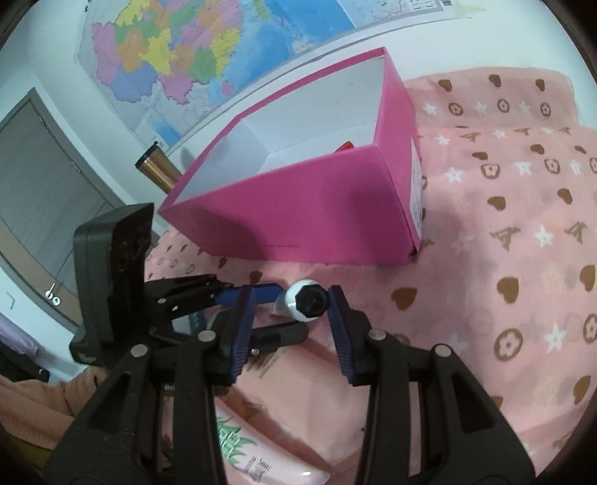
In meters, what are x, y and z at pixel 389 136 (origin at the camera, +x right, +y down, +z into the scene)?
(0.050, -0.052, 0.104)

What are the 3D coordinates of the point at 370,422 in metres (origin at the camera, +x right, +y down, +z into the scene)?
(0.021, 0.049, 0.043)

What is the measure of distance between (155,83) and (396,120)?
563 mm

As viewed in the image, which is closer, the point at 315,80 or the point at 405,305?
the point at 405,305

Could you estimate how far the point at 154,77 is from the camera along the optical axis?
377 millimetres

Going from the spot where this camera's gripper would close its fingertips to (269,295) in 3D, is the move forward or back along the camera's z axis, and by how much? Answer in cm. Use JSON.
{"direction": "forward", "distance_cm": 5.4}

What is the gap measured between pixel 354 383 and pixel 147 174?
1.898ft

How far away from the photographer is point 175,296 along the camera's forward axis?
162 millimetres

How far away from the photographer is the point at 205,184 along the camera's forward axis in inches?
12.78

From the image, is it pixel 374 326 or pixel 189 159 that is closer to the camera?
pixel 374 326

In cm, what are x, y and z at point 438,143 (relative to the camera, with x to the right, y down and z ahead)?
(15.3, -9.7, 19.1)

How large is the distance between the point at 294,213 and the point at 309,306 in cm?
6.2

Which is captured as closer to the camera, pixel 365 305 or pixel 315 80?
pixel 365 305

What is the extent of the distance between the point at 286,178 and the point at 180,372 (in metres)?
0.104

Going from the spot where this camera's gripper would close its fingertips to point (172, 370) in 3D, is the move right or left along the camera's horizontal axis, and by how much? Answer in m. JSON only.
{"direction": "left", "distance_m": 0.042}

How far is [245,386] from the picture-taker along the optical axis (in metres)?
0.152

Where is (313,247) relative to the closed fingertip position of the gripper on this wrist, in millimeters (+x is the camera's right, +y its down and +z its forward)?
(15, -27, 46)

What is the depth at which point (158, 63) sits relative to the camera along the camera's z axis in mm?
339

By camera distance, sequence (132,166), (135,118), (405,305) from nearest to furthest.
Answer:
(405,305)
(135,118)
(132,166)

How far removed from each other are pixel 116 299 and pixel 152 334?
3.8 cm

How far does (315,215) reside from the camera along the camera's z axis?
0.141 metres

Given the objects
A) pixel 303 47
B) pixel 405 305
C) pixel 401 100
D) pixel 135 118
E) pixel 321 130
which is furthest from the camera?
pixel 135 118

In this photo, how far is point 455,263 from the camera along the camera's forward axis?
0.402ft

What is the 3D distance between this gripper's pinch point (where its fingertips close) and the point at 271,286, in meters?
0.058

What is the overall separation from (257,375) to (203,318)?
10.7cm

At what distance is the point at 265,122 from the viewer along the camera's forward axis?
361mm

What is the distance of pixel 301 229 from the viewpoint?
16.0 cm
